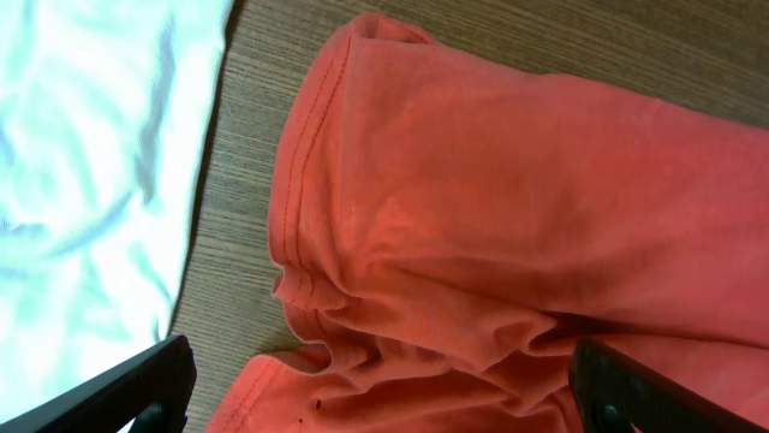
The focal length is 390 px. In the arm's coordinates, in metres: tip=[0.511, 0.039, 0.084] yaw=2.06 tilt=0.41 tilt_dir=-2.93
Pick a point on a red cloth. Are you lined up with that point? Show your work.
Red cloth: pixel (517, 211)
Spot straight below the gripper: (360, 277)
Error right in the picture: about 0.076 m
Error up in the picture: about 0.032 m
Picture right, in the arm's axes = (cos(yaw), sin(yaw)) = (cos(2.06), sin(2.06)) = (-0.470, 0.883)
Picture up, in the arm's axes = (-sin(yaw), cos(yaw)) = (-0.883, -0.470)
Move = error right * picture right + error up * picture up = 0.076 * (-0.470, 0.883) + 0.032 * (-0.883, -0.470) = (-0.064, 0.052) m
Target = tip + move = (0.511, 0.039) + (-0.064, 0.052) = (0.447, 0.091) m
Distance to move = sqrt((-0.064)^2 + 0.052^2) = 0.082 m
Lined up (within 0.02 m)? 0.082 >= 0.02, so no
